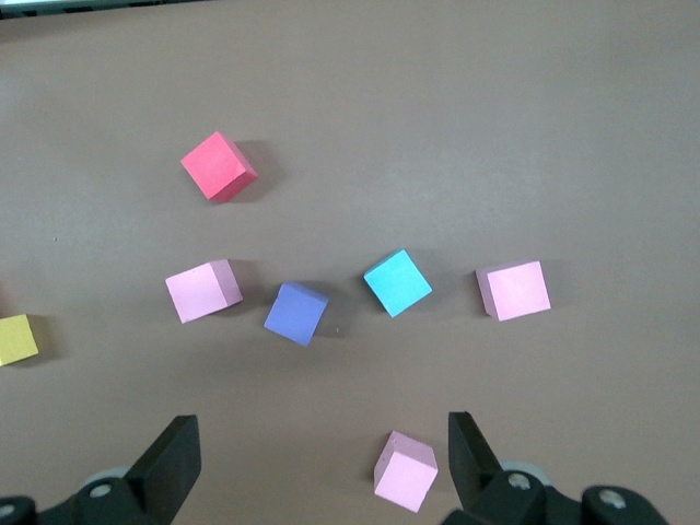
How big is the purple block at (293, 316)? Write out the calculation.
Actual span ~ 6.4 cm
Edge pixels: (285, 336), (307, 288)
Apparent span = sqrt((307 - 285)**2 + (336 - 288)**2) = 53 px
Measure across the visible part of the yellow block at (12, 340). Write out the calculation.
Actual span ~ 5.8 cm
Edge pixels: (6, 319), (19, 359)
Apparent span = sqrt((19 - 6)**2 + (359 - 319)**2) = 42 px
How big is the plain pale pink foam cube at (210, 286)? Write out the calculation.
Actual span ~ 8.0 cm
Edge pixels: (172, 301), (234, 278)
Apparent span = sqrt((234 - 172)**2 + (301 - 278)**2) = 66 px
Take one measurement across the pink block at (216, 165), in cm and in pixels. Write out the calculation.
Actual span ~ 7.3 cm
Edge pixels: (200, 143), (237, 192)
Apparent span = sqrt((237 - 200)**2 + (192 - 143)**2) = 61 px
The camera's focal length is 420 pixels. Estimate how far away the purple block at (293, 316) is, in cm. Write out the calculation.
Depth = focal length * actual span / apparent span = 420 * 6.4 / 53 = 50.7 cm
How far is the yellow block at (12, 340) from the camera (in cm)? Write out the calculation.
Depth = focal length * actual span / apparent span = 420 * 5.8 / 42 = 58.0 cm
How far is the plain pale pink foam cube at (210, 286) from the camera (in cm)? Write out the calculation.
Depth = focal length * actual span / apparent span = 420 * 8.0 / 66 = 50.9 cm
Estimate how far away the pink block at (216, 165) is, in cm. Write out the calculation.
Depth = focal length * actual span / apparent span = 420 * 7.3 / 61 = 50.3 cm
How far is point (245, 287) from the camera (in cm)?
57.8
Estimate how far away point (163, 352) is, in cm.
59.0
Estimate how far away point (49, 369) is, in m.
0.601
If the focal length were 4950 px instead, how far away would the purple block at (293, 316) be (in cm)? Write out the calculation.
Depth = focal length * actual span / apparent span = 4950 * 6.4 / 53 = 597.7 cm
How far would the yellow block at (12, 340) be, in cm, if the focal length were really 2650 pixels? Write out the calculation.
Depth = focal length * actual span / apparent span = 2650 * 5.8 / 42 = 366.0 cm
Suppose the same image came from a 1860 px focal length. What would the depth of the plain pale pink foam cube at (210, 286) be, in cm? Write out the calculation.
Depth = focal length * actual span / apparent span = 1860 * 8.0 / 66 = 225.5 cm
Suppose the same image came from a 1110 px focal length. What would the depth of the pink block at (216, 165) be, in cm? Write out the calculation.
Depth = focal length * actual span / apparent span = 1110 * 7.3 / 61 = 132.8 cm
